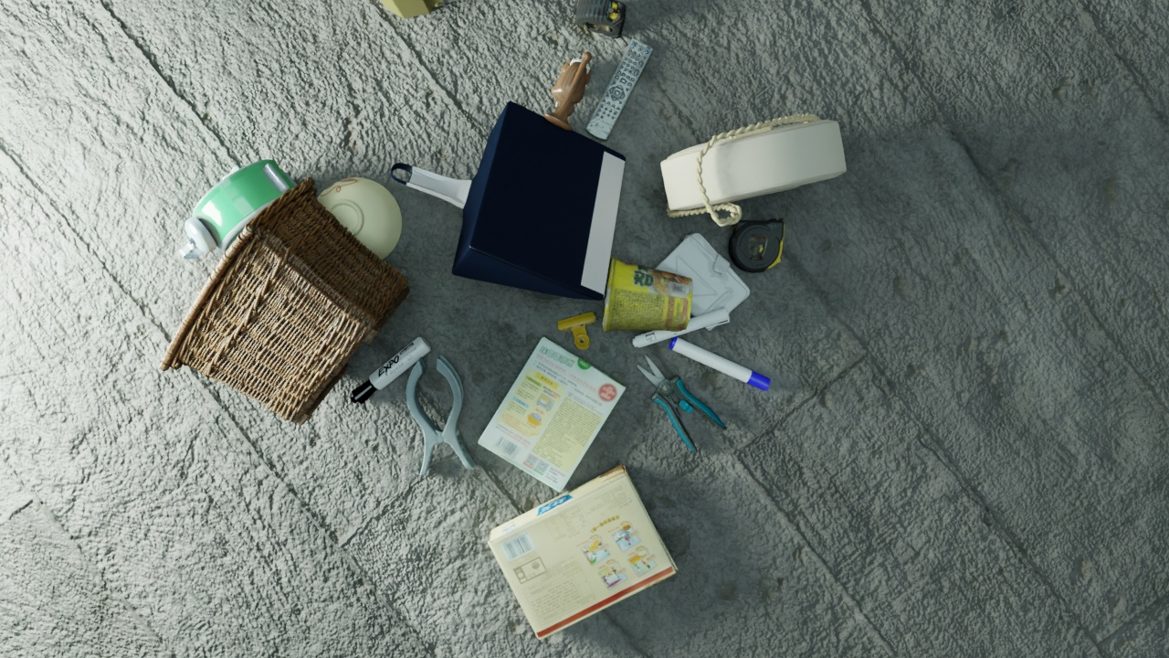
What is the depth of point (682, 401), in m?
1.119
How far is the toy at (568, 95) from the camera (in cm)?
107.7
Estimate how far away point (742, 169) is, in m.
0.963
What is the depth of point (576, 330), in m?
1.105
